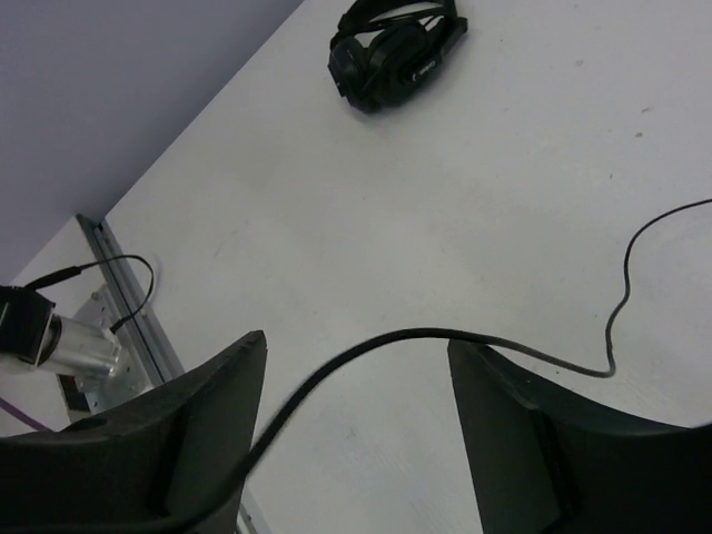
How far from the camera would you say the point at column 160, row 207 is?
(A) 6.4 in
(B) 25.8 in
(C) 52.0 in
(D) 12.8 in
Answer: B
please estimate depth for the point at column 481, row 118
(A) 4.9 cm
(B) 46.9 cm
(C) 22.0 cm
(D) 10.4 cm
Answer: B
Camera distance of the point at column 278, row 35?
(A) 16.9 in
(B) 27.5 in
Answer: B
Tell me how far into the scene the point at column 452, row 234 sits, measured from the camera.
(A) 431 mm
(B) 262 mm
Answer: A
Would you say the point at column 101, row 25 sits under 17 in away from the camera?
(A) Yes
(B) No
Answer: B
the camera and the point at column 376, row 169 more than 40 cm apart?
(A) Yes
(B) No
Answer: A
